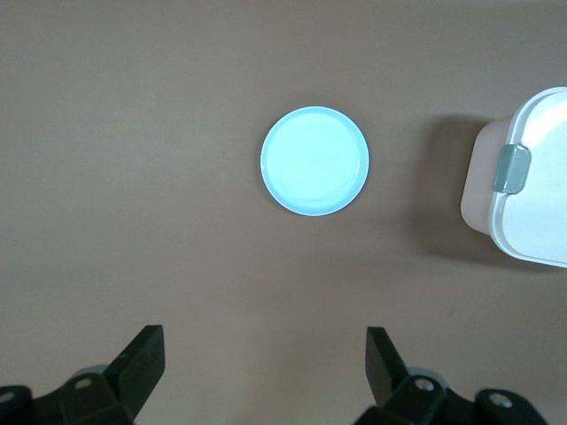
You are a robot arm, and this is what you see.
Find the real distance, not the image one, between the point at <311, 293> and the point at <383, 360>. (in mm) 525mm.
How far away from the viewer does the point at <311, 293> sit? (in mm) 639mm.
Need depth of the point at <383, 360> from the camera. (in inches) 4.8in.
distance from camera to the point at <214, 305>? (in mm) 638mm.
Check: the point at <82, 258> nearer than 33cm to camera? Nope.
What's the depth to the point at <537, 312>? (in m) 0.653m.
